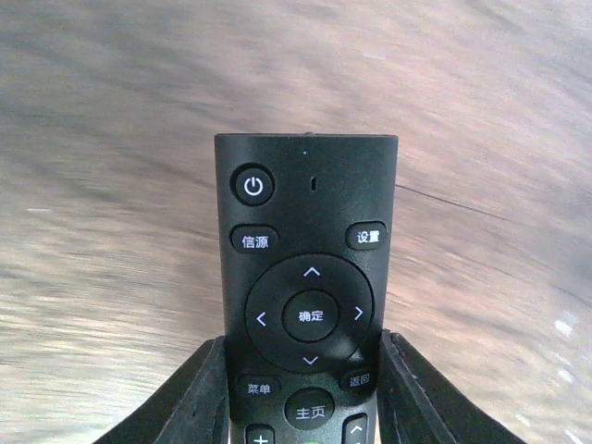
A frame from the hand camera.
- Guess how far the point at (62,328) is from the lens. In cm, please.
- about 14.2 cm
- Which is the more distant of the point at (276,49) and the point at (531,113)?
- the point at (531,113)
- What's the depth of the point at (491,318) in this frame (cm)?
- about 26.2 cm
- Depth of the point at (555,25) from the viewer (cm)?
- about 28.5 cm
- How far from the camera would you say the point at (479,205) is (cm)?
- about 25.2 cm
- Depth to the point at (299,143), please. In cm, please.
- about 7.4 cm
